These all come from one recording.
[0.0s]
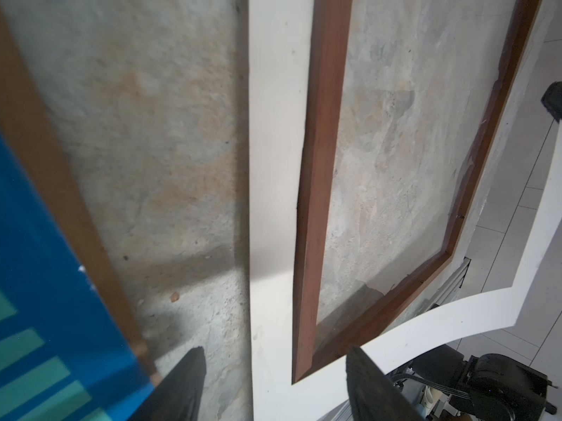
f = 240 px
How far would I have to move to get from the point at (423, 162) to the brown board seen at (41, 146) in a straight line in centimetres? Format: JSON {"estimate_cm": 25.2}
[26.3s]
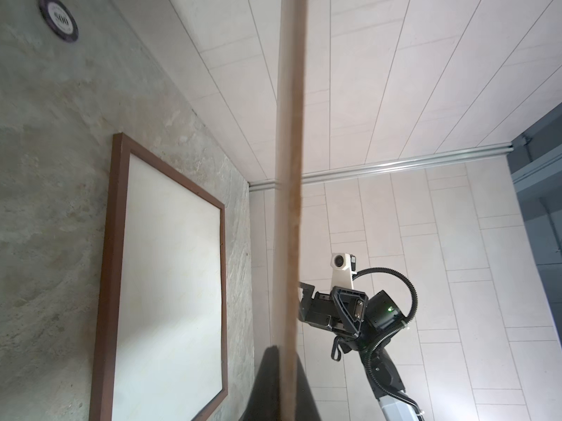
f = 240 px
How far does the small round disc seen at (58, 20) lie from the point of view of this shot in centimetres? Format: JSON {"estimate_cm": 26.8}
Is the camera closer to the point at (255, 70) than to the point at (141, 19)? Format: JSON {"estimate": false}
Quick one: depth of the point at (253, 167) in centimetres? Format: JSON {"estimate_cm": 84.9}
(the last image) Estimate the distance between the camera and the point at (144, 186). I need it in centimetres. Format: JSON {"estimate_cm": 36.4}
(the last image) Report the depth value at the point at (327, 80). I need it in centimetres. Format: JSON {"estimate_cm": 52.3}
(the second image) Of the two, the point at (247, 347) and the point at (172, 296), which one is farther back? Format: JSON {"estimate": "point at (247, 347)"}
